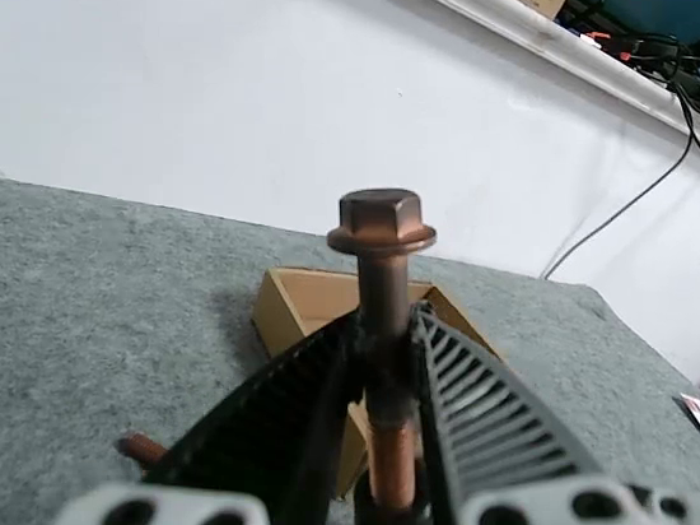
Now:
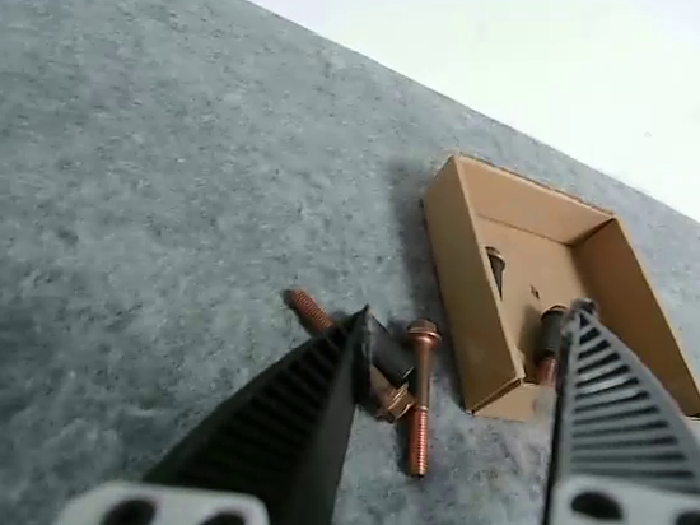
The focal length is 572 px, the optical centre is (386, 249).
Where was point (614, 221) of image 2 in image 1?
[435, 288]
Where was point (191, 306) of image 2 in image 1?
[10, 485]
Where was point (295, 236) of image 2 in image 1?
[122, 385]
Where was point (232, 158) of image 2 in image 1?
[39, 330]
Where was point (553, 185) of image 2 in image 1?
hidden
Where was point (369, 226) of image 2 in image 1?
[201, 355]
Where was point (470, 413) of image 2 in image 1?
[341, 500]
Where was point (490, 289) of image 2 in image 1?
hidden
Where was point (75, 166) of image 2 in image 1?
out of view
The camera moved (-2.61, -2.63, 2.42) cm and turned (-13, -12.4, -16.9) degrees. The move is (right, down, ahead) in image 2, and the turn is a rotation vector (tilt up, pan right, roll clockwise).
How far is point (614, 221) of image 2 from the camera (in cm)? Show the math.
Same point in image 1: (435, 288)
Lens distortion: small
Corrected for the turn = (435, 288) rotated by (13, 12.4, 16.9) degrees = (569, 190)
Shift in x = 569 - 614 = -45 px
Pixels from centre = 569 - 386 = 183 px
Depth = (focal length × move right - pixels from centre × move ahead) / shift = (572 × (-2.61) - 183 × 2.42) / (-45) = (-1492.92 - 442.86) / (-45) = -1935.78 / (-45) = 43.0 cm
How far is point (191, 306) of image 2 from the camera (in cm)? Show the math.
Same point in image 1: (10, 485)
Lens distortion: small
Corrected for the turn = (10, 485) rotated by (13, 12.4, 16.9) degrees = (152, 245)
Shift in y = 245 - 306 = -61 px
Pixels from centre = 245 - 249 = -4 px
Depth = (focal length × move down - pixels from centre × move ahead) / shift = (572 × (-2.63) - (-4) × 2.42) / (-61) = (-1504.36 - (-9.68)) / (-61) = -1494.68 / (-61) = 24.5 cm
